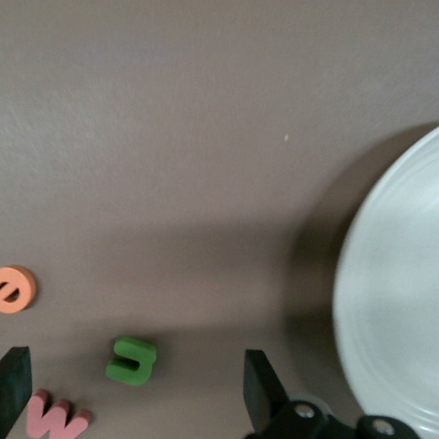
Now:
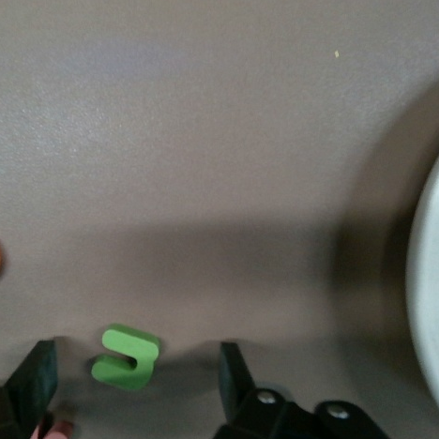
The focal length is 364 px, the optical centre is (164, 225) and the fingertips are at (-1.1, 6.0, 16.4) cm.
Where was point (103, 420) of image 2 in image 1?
[114, 408]
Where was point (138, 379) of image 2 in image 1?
[141, 377]
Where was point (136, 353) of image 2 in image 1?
[139, 358]
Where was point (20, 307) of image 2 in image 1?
[51, 322]
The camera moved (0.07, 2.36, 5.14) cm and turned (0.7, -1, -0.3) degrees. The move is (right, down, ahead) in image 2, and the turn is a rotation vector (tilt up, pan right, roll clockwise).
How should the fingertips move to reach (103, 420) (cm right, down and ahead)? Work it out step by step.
In image 1: (114, 408)
Lens distortion: small
Without the rotation = (114, 408) rotated by (-0.7, 1, 0.3) degrees = (119, 413)
Parallax in x = 119 - 103 = 16 px
Pixels from centre = 119 - 164 = -45 px
Depth = (focal length * move right - pixels from centre * move ahead) / parallax = (364 * 0.07 - (-45) * 5.14) / 16 = (25.48 - (-231.3)) / 16 = 256.78 / 16 = 16.0 cm
Right of the camera = (x - centre x) * depth / focal length = (103 - 164) * 16.0 / 364 = -2.7 cm
Down from the camera = (y - centre y) * depth / focal length = (420 - 225) * 16.0 / 364 = 8.6 cm
From the fingertips = (right, down, depth) - fingertips = (-2.7, 8.6, 16.0) - (-1.1, 6.0, 16.4) = (-1.6, 2.6, -0.4) cm
Between the fingers? no
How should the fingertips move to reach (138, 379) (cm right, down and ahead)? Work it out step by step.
In image 1: (141, 377)
Lens distortion: small
Without the rotation = (141, 377) rotated by (-0.7, 1, 0.3) degrees = (146, 382)
Parallax in x = 146 - 138 = 8 px, too small to triangulate
Depth ≈ 14.9 cm
Right of the camera = (x - centre x) * depth / focal length = (138 - 164) * 14.9 / 364 = -1.1 cm
Down from the camera = (y - centre y) * depth / focal length = (379 - 225) * 14.9 / 364 = 6.3 cm
From the fingertips = (right, down, depth) - fingertips = (-1.1, 6.3, 14.9) - (-1.1, 6.0, 16.4) = (0.0, 0.3, -1.5) cm
Between the fingers? yes
